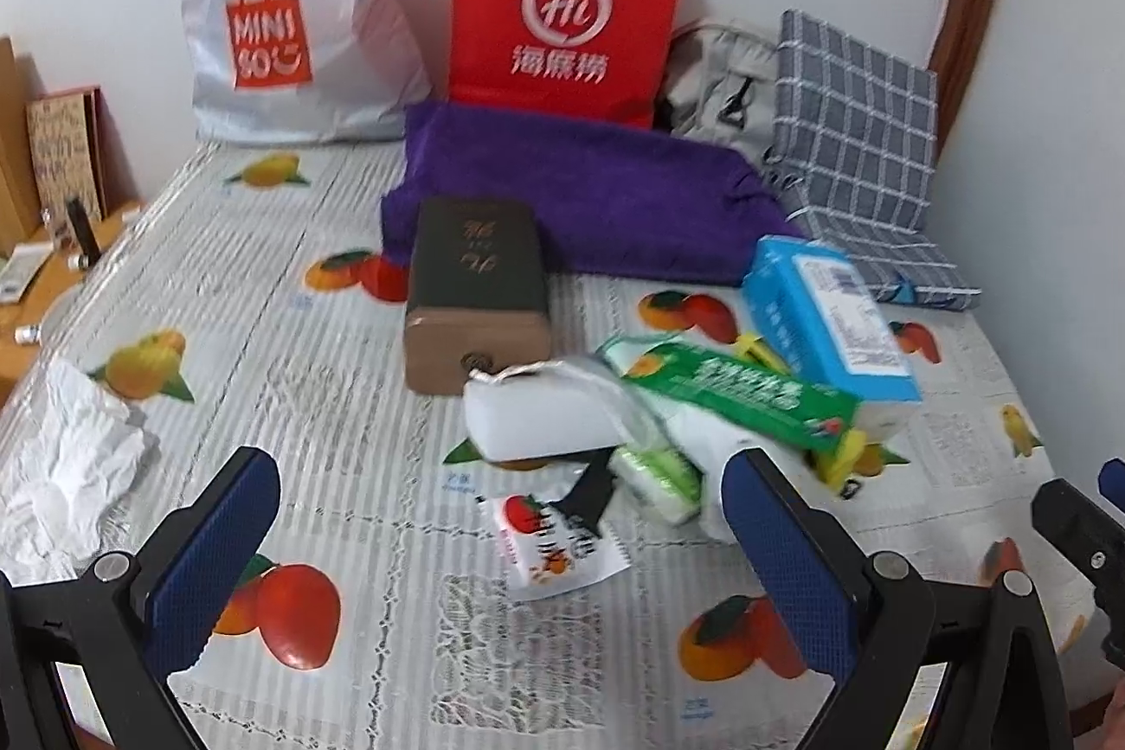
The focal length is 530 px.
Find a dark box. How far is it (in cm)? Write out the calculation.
Position in the image: (477, 280)
Opposite edges: (408, 296), (548, 296)
Size in the image = 548 - 408 = 140 px
Physical size ~ 7.6 cm
Depth = focal length * physical size / size in the image = 530 * 7.6 / 140 = 28.8 cm
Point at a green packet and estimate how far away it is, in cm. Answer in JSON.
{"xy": [736, 393], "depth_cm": 25.0}
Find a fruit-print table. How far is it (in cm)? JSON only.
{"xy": [356, 393], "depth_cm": 30.5}
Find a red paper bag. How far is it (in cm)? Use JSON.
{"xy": [568, 3], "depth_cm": 46.2}
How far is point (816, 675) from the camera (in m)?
0.192
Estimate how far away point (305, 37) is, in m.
0.402
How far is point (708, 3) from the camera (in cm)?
55.8
